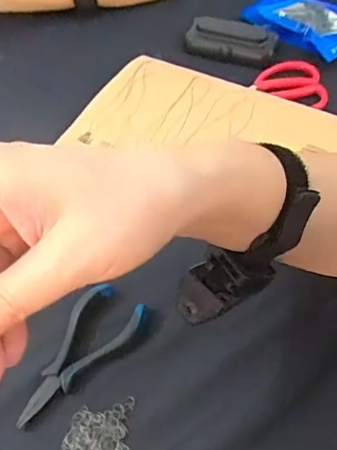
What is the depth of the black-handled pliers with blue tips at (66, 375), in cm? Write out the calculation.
Edge pixels: (111, 286), (22, 429)
Real size ≈ 12.6 cm
Apparent size = √((111 − 22)² + (429 − 286)²) = 168 px
Focal length ≈ 470 px
Distance from the camera = focal length × real size / apparent size = 470 × 12.6 / 168 = 35.2 cm
